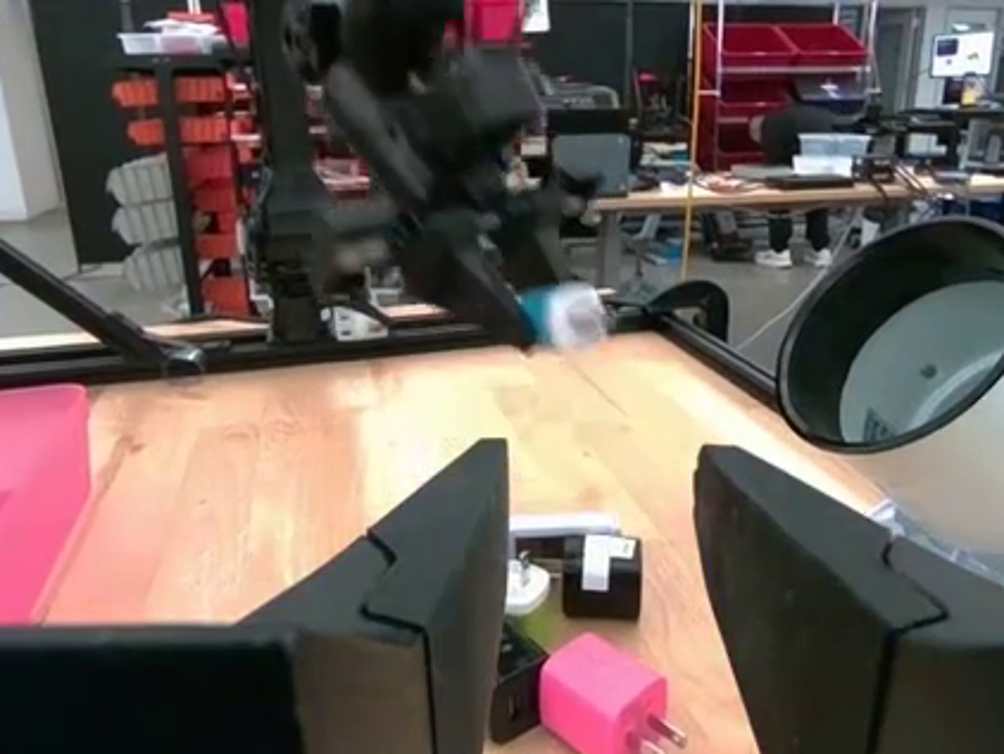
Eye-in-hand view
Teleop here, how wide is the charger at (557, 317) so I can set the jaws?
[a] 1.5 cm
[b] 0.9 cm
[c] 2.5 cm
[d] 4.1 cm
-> [d]
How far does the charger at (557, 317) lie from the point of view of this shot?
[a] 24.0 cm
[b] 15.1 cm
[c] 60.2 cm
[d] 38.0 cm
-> [d]
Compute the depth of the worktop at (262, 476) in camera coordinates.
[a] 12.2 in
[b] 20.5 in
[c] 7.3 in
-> [b]
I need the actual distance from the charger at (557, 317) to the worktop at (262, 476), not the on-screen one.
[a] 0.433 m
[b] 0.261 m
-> [b]
